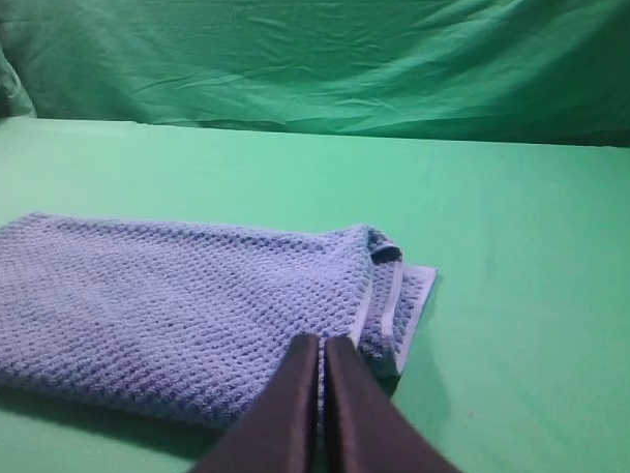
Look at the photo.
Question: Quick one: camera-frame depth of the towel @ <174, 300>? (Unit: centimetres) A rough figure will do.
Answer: 44

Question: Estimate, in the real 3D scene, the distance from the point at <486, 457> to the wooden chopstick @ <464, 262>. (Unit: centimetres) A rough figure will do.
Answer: wooden chopstick not visible

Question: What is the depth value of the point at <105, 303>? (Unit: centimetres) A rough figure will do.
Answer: 44

